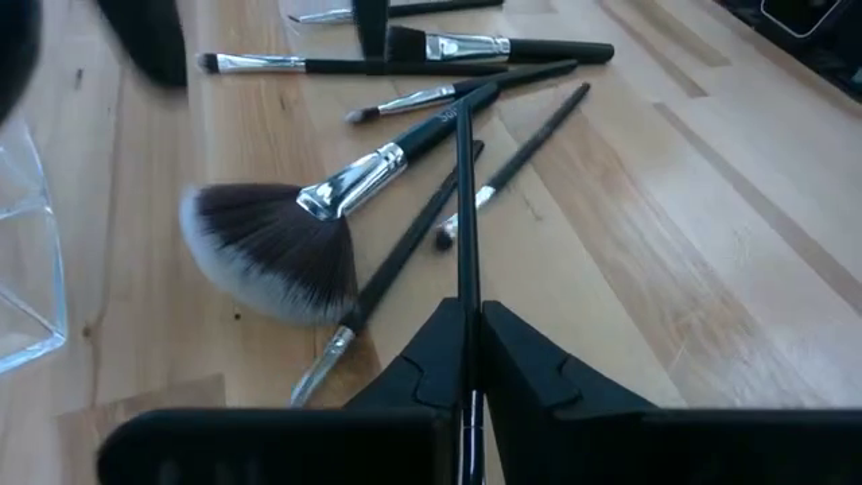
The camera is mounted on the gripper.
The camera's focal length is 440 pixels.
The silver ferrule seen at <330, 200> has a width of 1.4 cm.
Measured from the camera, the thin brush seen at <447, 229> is 16.4 cm away.
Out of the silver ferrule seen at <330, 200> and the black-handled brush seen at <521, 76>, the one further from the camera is the black-handled brush.
